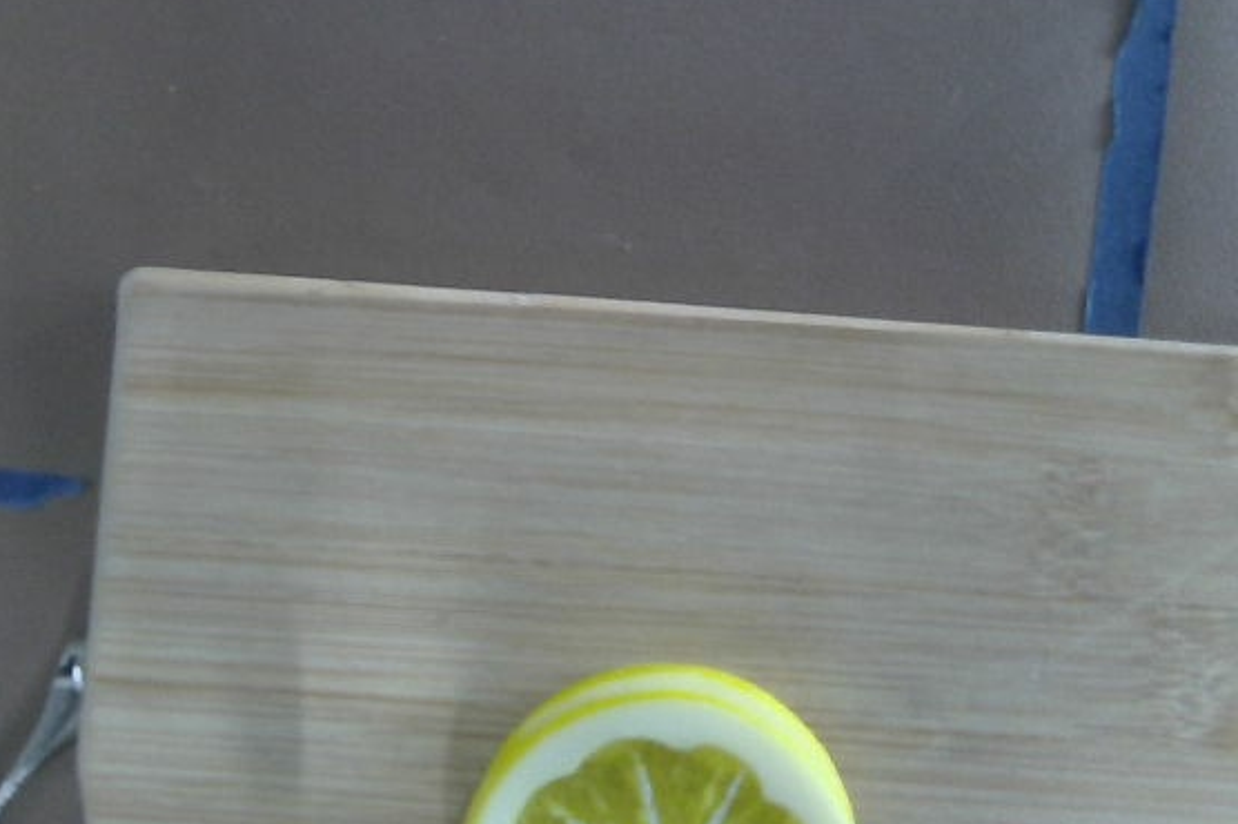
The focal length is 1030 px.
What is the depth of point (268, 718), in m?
0.164
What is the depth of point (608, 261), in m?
0.183
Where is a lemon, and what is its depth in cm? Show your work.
Location: (662, 751)
Edges: (499, 753), (824, 753)
Apparent span = 824 − 499 = 325 px
Real span ≈ 4.8 cm
Depth = focal length × real span / apparent span = 1030 × 4.8 / 325 = 15.2 cm
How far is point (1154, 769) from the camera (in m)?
0.166
